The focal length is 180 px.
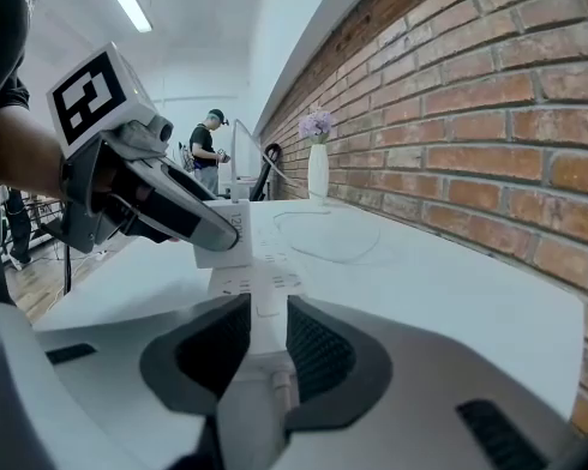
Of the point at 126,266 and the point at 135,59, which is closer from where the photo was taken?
the point at 126,266

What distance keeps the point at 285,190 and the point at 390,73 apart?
117.7cm

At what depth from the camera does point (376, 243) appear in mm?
321

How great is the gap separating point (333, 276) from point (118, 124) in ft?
0.842

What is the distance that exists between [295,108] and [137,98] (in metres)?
1.228

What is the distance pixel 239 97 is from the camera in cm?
232.6

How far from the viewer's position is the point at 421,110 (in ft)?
1.028

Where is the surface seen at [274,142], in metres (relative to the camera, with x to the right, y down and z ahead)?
(-0.189, -0.966, 1.714)

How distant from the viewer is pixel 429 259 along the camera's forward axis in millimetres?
260

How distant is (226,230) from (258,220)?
30.8 centimetres

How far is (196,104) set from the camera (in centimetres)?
215.0

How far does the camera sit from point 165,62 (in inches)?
65.55

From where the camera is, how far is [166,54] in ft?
5.261

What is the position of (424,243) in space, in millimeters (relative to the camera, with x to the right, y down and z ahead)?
(246, 23, 315)

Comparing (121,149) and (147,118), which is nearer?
(121,149)

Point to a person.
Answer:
[205, 146]

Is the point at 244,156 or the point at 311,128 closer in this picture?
the point at 311,128

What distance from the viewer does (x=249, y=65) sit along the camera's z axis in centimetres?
209.9
